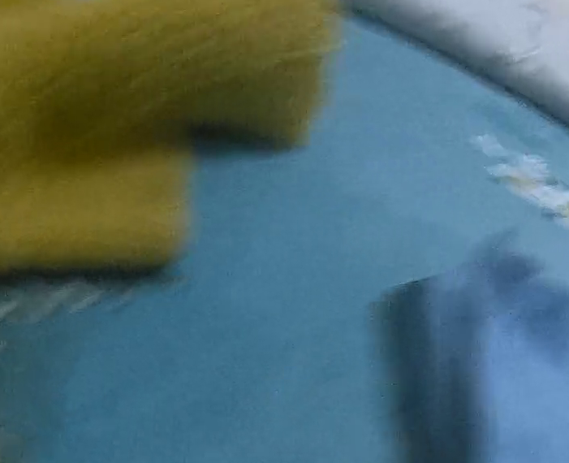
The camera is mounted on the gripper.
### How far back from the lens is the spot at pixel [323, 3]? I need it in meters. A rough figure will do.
0.22 meters.

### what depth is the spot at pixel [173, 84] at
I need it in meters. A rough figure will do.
0.20 meters.

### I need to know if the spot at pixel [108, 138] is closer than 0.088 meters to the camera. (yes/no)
No.

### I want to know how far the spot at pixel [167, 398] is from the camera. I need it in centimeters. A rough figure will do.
15 centimeters.

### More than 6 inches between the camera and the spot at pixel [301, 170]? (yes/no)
Yes.

